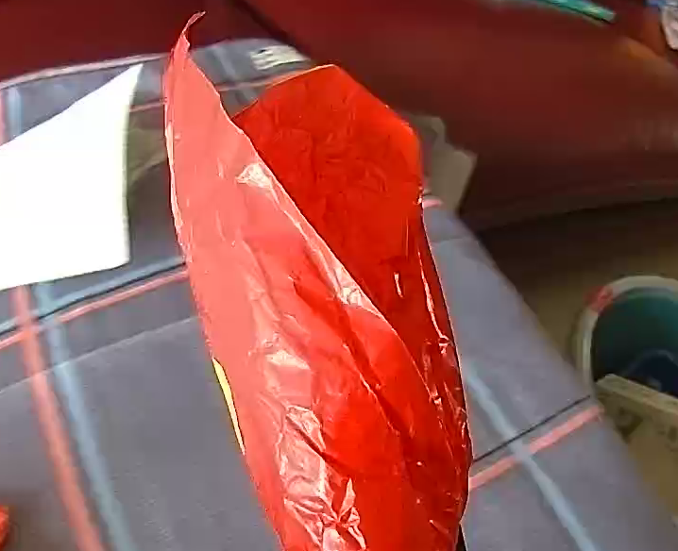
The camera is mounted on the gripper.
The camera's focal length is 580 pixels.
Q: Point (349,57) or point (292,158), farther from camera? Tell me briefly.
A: That would be point (349,57).
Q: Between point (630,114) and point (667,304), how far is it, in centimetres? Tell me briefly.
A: I'd say 38.3 centimeters.
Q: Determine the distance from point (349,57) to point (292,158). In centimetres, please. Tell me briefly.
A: I get 56.3 centimeters.
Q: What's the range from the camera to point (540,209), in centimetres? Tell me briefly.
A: Roughly 62.7 centimeters.
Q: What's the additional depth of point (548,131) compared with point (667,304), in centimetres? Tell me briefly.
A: Point (548,131) is farther by 19.1 centimeters.
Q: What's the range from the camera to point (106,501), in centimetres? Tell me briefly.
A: Depth: 19.2 centimeters.
